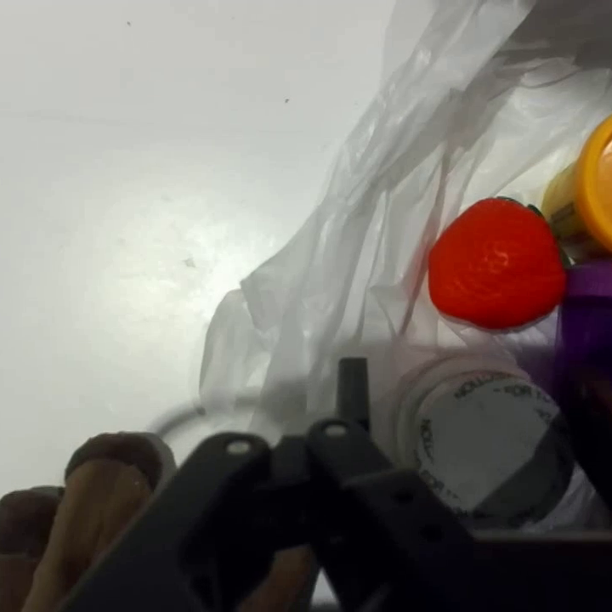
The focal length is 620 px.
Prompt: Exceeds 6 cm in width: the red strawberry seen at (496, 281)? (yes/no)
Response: no

